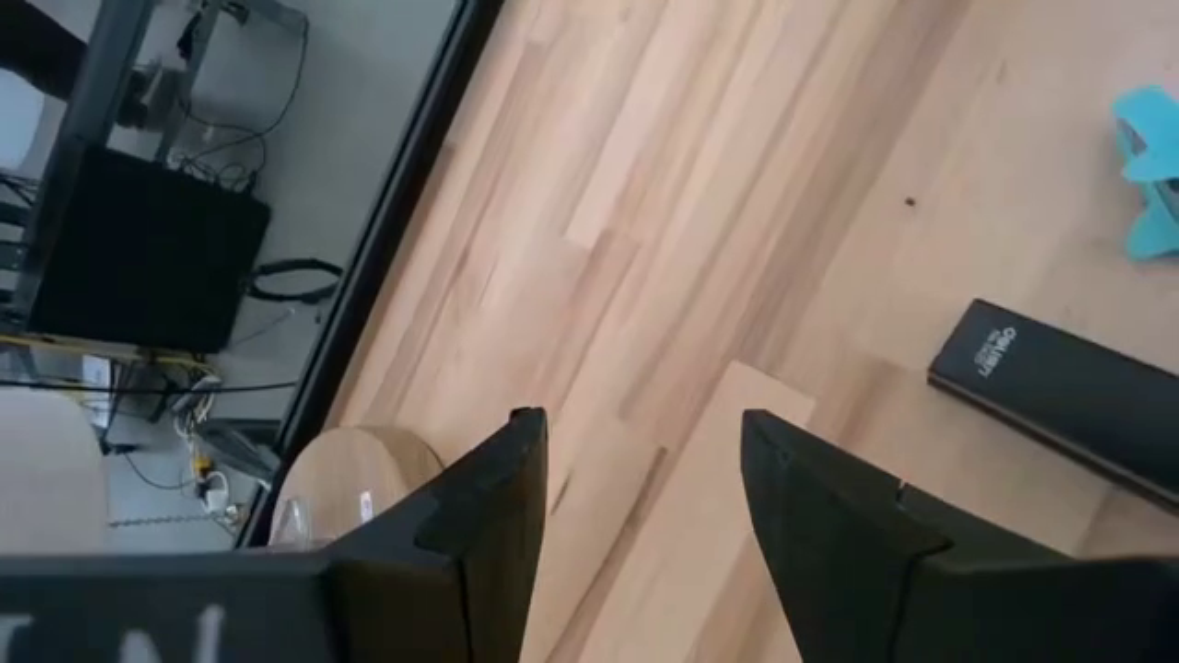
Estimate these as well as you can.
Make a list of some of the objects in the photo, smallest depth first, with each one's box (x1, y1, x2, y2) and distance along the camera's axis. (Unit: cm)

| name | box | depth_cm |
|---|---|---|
| black rectangular box | [927, 300, 1179, 510] | 15.9 |
| round wooden object | [271, 427, 442, 541] | 35.1 |
| black cable | [245, 258, 344, 306] | 175.1 |
| black rectangular box | [15, 138, 271, 354] | 194.4 |

